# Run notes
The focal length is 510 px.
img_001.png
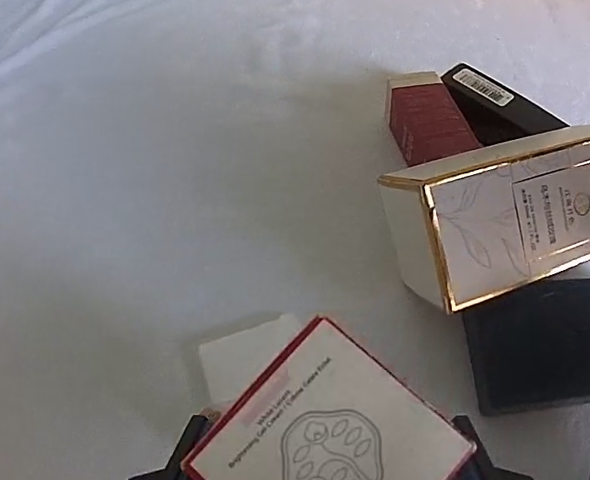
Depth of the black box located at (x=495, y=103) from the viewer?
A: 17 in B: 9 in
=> B
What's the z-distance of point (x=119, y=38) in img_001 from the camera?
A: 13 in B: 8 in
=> A
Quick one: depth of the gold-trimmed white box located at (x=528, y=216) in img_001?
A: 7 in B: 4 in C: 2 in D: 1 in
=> A
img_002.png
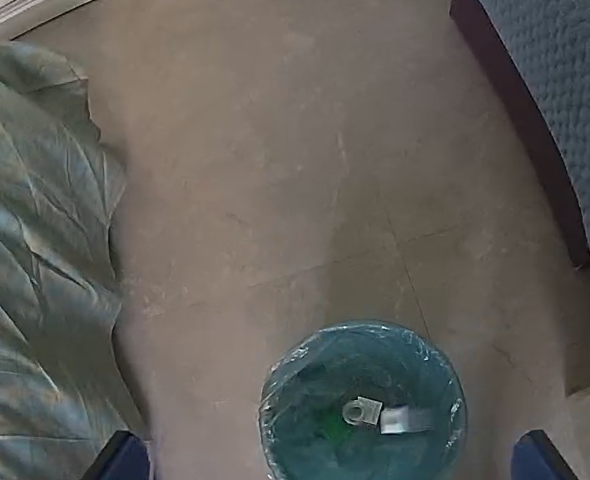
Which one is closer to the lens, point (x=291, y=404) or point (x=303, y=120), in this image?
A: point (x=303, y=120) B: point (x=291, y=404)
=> B
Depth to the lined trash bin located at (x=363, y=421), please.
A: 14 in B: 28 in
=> B
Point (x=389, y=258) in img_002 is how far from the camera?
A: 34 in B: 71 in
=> A
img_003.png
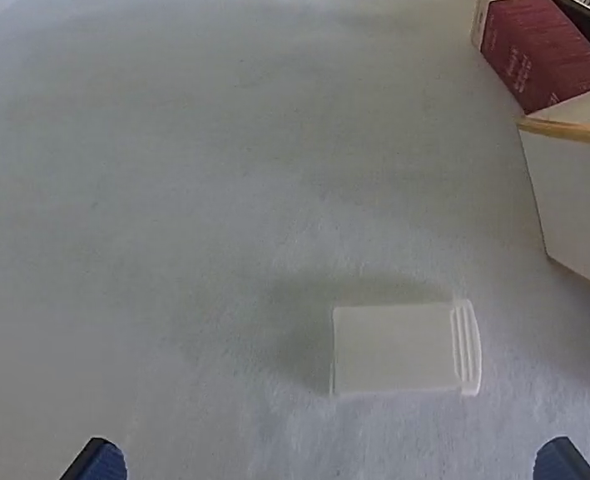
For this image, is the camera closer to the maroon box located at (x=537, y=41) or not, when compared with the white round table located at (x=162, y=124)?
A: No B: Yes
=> B
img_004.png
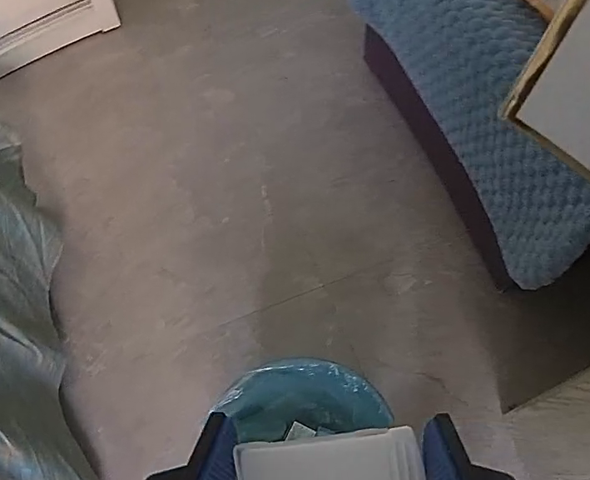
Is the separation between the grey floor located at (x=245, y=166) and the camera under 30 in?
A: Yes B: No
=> B
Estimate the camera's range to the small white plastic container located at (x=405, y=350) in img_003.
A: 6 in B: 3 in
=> A
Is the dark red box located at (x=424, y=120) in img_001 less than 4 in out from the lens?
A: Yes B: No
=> B
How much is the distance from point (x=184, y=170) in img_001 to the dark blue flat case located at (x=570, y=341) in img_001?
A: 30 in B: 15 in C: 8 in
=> C
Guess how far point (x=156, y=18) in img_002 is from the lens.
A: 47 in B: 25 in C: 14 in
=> A
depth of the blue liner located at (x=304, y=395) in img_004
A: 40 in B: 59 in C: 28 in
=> C
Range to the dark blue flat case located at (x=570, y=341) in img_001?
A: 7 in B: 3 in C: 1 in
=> A
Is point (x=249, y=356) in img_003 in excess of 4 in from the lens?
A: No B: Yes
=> B
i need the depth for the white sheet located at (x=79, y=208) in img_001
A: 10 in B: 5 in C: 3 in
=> A
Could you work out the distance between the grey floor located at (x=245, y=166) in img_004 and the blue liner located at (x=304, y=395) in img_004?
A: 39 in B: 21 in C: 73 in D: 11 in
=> B
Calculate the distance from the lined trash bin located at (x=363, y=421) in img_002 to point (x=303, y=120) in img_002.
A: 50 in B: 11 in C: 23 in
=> C
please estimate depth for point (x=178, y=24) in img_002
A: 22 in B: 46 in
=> B
